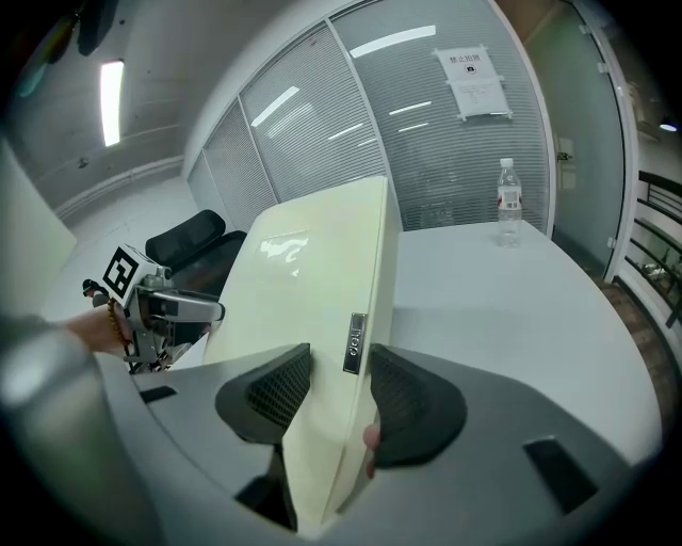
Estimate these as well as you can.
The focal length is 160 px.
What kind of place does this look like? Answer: An office or meeting room
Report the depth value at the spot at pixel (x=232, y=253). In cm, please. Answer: 63.0 cm
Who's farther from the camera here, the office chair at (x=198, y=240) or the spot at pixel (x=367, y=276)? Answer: the office chair at (x=198, y=240)
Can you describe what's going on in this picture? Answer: A gripper with dark textured fingertips is at the edge of a large pale cream, box-like object with a small dark metallic label. At the left, a hand wearing a bracelet is next to another gripper device that carries a black-and-white square marker. Behind them are a black chair, a white table with a clear plastic bottle on it, and glass partitions with blinds.
